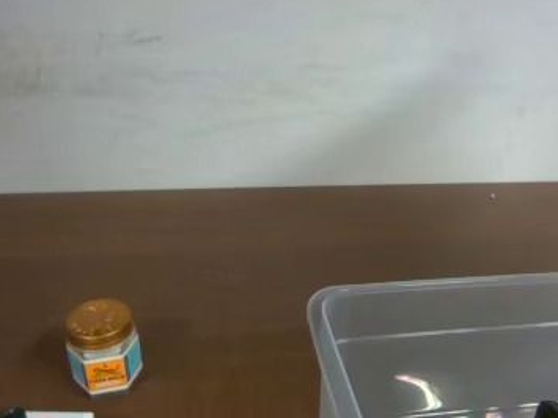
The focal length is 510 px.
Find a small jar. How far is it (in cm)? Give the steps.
Location: (104, 344)
Opposite edges: (94, 300), (112, 392)
Size in pixels = √((112 − 94)² + (392 − 300)²) = 94 px
Physical size ≈ 5.9 cm
Depth = focal length × physical size ÷ size in pixels = 510 × 5.9 ÷ 94 = 32.0 cm
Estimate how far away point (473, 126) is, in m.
0.64
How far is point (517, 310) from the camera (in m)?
0.29
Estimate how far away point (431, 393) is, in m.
0.31
